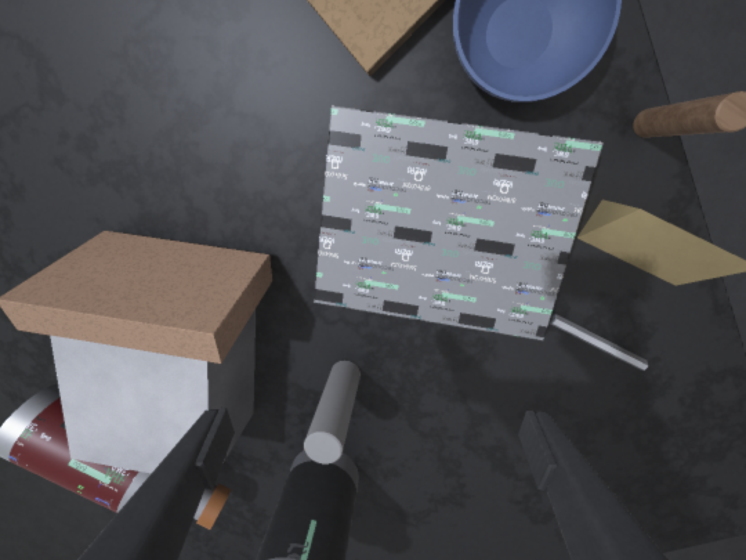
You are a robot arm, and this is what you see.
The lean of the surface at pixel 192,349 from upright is 72 deg.
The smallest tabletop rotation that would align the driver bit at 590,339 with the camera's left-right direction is 26 deg.
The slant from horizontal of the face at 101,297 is 72 deg.
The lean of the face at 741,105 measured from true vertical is 90 deg.
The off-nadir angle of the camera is 22 deg.
